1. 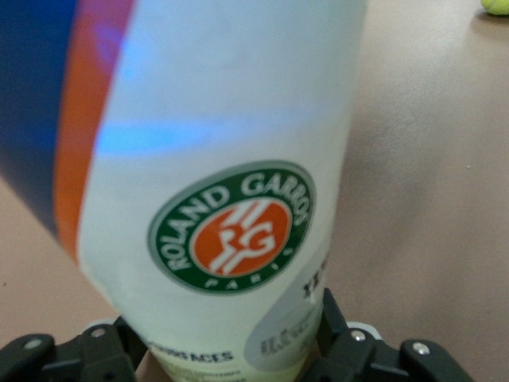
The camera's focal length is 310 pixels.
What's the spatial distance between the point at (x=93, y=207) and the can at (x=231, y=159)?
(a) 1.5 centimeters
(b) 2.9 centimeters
(b)
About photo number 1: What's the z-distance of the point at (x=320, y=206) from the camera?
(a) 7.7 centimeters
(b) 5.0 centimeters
(a)
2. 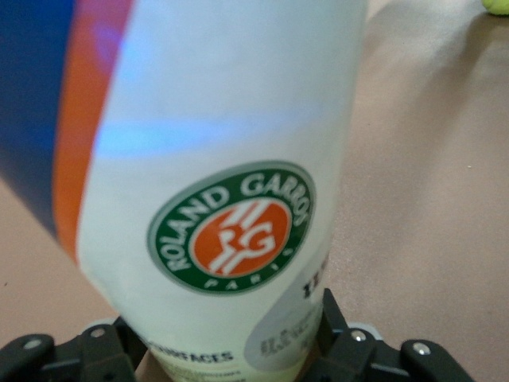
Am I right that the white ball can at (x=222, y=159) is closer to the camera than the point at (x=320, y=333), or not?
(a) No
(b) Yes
(b)
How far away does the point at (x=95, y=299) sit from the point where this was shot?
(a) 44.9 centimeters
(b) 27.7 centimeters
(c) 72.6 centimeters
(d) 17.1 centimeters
(d)
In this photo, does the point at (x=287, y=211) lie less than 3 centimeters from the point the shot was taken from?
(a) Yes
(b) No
(b)
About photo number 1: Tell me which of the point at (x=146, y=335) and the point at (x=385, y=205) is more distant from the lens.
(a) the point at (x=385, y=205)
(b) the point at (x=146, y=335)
(a)
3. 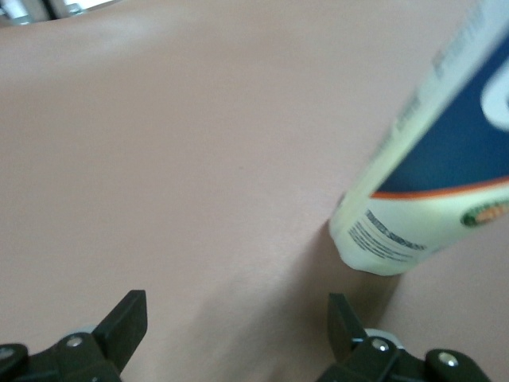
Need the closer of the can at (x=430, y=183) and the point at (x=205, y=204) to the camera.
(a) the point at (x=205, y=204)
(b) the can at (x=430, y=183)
(b)
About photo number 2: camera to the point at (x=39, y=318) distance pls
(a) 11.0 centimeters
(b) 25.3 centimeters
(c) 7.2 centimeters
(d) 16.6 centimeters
(d)
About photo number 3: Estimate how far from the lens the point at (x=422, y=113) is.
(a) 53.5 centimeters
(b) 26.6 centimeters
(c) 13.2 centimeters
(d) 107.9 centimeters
(c)
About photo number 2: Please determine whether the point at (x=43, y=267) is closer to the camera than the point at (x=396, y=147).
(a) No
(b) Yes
(b)
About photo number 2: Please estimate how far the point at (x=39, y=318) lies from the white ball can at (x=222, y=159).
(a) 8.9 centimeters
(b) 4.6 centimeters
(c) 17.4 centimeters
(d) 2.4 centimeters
(c)
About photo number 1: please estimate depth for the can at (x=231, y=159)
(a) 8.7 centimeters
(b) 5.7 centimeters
(b)
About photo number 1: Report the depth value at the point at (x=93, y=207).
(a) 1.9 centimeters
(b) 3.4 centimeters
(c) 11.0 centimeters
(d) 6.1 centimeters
(d)
